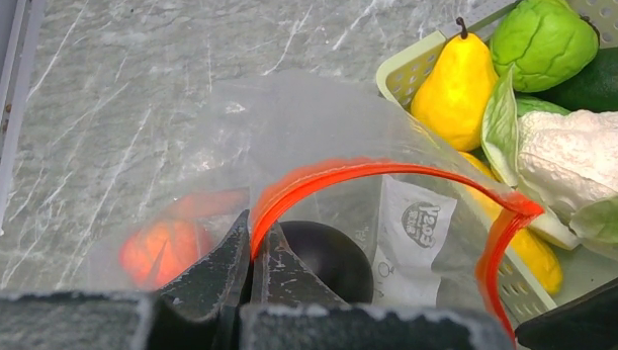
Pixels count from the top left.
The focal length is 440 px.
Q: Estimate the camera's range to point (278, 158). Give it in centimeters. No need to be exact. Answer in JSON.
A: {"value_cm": 39}
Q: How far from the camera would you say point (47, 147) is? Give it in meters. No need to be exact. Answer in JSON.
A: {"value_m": 0.40}
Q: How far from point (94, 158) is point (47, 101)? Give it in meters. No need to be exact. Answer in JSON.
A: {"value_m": 0.09}
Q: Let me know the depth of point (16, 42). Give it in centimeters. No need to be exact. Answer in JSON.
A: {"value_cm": 46}
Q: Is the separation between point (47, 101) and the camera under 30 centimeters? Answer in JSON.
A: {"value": false}
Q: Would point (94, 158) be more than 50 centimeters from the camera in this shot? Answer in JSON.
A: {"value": false}
